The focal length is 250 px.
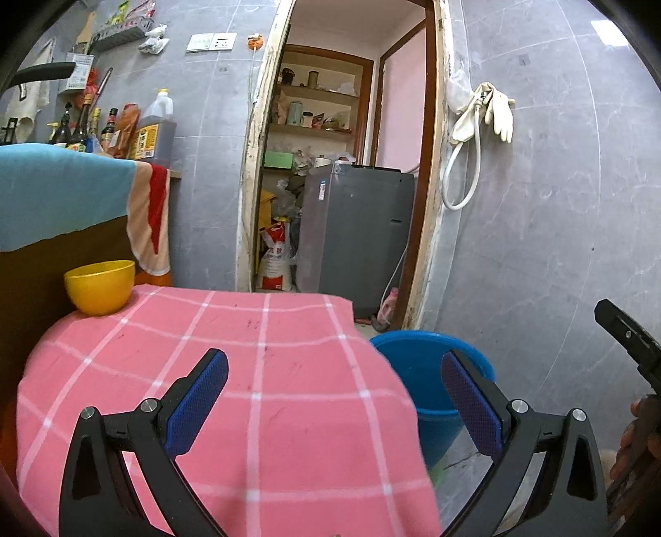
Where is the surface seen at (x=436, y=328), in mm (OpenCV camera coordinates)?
(481, 230, 1088)

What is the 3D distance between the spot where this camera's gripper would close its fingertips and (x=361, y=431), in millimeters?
118

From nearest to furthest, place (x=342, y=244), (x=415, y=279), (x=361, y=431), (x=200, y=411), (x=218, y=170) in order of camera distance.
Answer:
(x=200, y=411)
(x=361, y=431)
(x=218, y=170)
(x=415, y=279)
(x=342, y=244)

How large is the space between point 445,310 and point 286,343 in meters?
0.905

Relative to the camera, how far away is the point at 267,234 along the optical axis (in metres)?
1.666

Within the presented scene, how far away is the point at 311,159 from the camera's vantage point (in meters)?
1.859

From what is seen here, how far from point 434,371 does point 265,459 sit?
486 millimetres

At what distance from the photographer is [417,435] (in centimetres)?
21.3

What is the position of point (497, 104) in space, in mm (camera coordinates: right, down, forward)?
(566, -596, 573)

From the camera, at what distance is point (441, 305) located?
1.062 meters

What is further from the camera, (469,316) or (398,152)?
(398,152)

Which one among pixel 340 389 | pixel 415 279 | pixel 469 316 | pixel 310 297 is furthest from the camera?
pixel 415 279

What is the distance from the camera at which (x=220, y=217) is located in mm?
731

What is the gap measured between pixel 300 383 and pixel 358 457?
0.325 ft

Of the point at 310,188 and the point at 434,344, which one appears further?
the point at 310,188

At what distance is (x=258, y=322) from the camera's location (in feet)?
1.190

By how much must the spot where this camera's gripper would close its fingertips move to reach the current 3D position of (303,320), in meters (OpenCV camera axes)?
(-0.043, 0.028, 0.245)

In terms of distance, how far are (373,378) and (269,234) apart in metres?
1.541

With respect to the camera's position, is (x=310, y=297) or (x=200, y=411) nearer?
(x=200, y=411)

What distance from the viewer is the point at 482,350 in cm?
79.6

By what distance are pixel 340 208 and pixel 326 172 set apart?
0.661 feet

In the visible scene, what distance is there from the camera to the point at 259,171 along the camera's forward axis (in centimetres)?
74.6

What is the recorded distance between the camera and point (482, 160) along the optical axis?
0.784 metres

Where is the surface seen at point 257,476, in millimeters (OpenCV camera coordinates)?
(-54, 144, 137)

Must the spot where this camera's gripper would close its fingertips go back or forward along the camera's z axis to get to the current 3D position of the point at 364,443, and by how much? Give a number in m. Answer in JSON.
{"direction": "forward", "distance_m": 0.050}

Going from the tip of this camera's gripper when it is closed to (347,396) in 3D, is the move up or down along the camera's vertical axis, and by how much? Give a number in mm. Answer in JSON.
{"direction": "down", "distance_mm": 80}

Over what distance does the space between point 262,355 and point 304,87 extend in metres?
2.129
